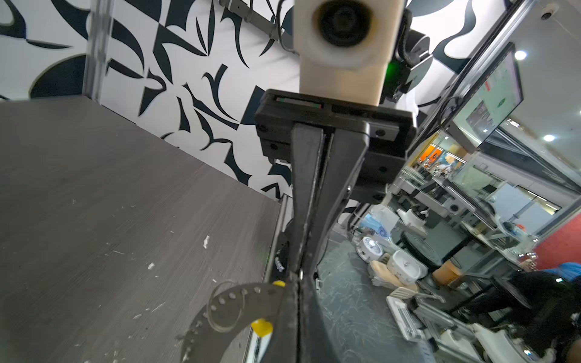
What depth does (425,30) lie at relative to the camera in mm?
582

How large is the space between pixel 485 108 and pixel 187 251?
83.3cm

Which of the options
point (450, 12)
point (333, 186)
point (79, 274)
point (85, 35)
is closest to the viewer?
point (333, 186)

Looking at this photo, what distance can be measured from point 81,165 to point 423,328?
3.169 feet

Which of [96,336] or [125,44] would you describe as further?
[125,44]

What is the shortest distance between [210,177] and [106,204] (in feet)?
0.873

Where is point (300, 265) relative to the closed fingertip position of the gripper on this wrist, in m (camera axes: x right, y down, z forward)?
(0.002, -0.010, 0.003)

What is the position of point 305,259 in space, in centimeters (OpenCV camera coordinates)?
(0.3, 3.8, 9.6)

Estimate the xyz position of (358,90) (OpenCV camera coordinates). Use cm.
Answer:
(3.5, -4.5, 11.7)

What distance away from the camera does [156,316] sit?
0.315 meters

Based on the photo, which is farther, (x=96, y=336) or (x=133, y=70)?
(x=133, y=70)

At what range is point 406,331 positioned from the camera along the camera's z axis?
1.765 ft

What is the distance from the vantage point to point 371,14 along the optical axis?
6.1cm

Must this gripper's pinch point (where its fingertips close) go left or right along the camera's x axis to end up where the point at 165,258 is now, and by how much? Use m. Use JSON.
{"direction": "left", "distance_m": 0.253}

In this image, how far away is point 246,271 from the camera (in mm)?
454

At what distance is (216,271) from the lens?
1.375ft

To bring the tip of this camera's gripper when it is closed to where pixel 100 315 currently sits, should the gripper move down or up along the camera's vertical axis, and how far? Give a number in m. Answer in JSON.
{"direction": "down", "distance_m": 0.134}

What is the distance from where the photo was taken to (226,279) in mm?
416

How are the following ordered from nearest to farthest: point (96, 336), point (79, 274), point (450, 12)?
point (96, 336), point (79, 274), point (450, 12)

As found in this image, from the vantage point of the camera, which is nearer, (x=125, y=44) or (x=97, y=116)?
(x=97, y=116)

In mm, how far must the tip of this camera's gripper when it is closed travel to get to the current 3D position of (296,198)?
41

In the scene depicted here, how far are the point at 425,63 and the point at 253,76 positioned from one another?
55.5cm

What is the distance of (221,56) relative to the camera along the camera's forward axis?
638 millimetres

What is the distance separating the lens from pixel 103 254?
34.1cm

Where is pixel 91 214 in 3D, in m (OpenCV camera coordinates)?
(-0.387, 0.072, 0.379)

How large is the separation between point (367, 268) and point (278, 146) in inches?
26.80

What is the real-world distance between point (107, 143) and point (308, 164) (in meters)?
0.668
